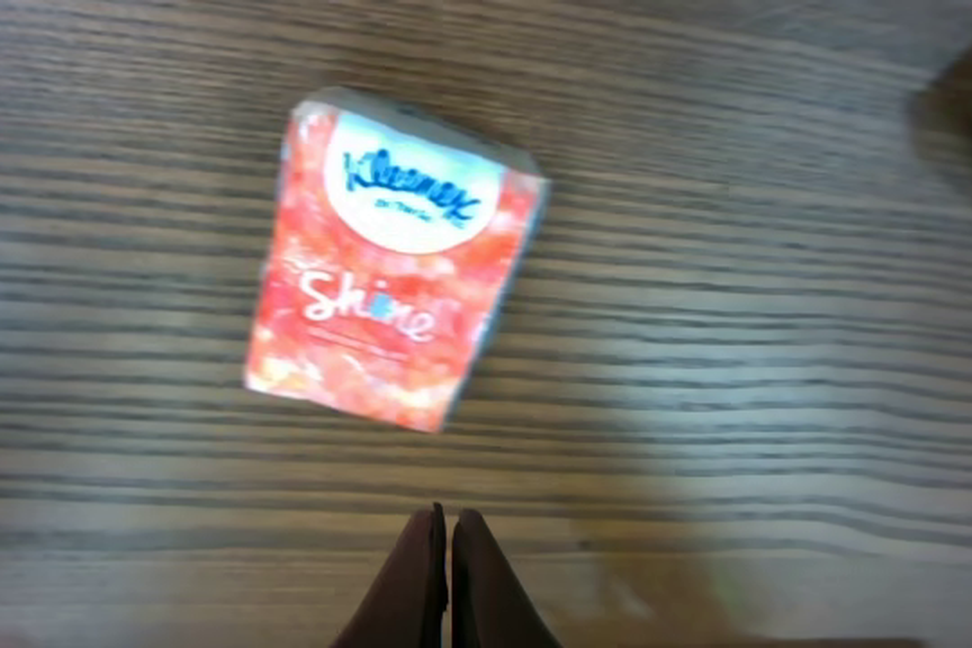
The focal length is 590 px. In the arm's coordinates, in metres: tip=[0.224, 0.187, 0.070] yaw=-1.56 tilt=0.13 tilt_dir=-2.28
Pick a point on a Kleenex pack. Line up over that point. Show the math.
Kleenex pack: pixel (393, 270)
Where the gripper would land: (426, 353)
Error right in the picture ≈ -0.007 m
Error up in the picture ≈ 0.022 m
Picture right, in the arm's axes = (cos(yaw), sin(yaw)) = (cos(-1.56), sin(-1.56)) = (0.011, -1.000)
Picture up, in the arm's axes = (-sin(yaw), cos(yaw)) = (1.000, 0.011)
Move = error right × picture right + error up × picture up = -0.007 × (0.011, -1.000) + 0.022 × (1.000, 0.011) = (0.022, 0.007) m
Goal = tip + move = (0.224, 0.187) + (0.022, 0.007) = (0.246, 0.194) m
Distance to move = √(0.022² + 0.007²) = 0.023 m
Lined up before the move (within 0.02 m)? 0.023 ≥ 0.02, so no
